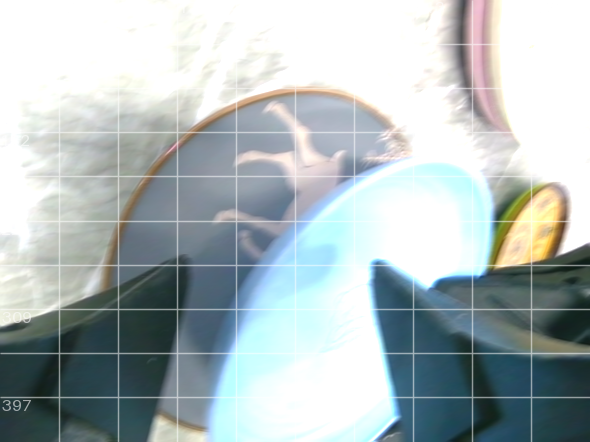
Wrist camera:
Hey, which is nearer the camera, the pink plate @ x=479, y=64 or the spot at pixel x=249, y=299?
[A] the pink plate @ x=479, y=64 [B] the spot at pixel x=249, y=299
[B]
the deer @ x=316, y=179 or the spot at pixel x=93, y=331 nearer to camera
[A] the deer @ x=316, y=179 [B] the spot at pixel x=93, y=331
[B]
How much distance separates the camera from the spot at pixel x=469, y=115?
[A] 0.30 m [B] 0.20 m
[A]
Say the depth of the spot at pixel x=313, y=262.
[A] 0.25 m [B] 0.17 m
[B]
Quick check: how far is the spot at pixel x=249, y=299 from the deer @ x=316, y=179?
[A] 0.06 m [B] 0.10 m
[B]
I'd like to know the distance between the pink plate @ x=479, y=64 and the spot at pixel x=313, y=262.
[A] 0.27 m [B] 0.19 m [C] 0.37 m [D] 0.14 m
[B]
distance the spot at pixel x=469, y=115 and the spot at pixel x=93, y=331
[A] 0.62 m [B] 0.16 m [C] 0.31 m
[C]
